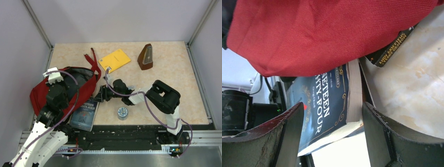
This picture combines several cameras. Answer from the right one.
Question: How much lateral travel brings the tool tip in line with the dark blue book @ (327, 90)?
Answer: left 0.9 centimetres

Question: find the forward offset of the dark blue book @ (327, 90) from the fingertips along the tool axis
Answer: 3.9 centimetres

